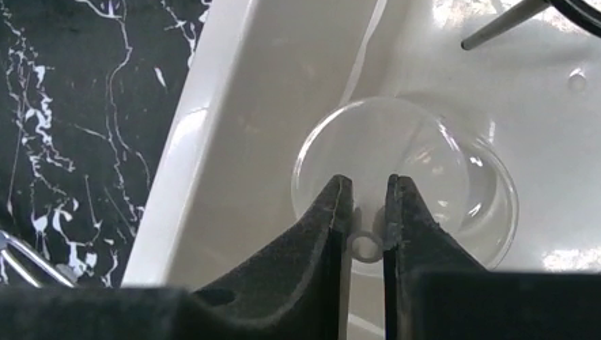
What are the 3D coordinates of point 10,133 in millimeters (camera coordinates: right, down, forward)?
(-152, -20, 341)

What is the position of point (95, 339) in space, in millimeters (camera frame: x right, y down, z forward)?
(-11, 9, 35)

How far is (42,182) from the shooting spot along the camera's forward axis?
1.119ft

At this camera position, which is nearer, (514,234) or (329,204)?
(329,204)

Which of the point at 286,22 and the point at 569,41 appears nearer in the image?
the point at 286,22

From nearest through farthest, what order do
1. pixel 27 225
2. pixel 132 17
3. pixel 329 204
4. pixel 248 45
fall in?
pixel 329 204 < pixel 248 45 < pixel 132 17 < pixel 27 225

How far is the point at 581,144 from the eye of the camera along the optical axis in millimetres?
251

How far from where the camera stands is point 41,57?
326 millimetres

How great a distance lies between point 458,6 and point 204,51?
15.5 centimetres

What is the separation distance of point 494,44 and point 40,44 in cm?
23.2

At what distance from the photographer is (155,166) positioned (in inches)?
12.57

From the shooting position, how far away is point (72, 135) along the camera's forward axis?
0.330 meters

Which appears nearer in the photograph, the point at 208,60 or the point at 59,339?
the point at 59,339

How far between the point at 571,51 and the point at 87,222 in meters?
0.261

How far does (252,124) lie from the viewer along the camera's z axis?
161 mm

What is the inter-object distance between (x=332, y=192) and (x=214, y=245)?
56 mm

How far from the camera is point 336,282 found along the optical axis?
99 millimetres

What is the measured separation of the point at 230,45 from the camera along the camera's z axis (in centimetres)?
14.0

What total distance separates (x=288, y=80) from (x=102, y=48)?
176 mm

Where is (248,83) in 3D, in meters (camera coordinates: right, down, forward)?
(-0.013, -0.022, 0.149)

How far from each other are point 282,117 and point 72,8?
0.613 feet

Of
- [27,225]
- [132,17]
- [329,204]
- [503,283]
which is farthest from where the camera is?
[27,225]

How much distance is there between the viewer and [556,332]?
3.1cm
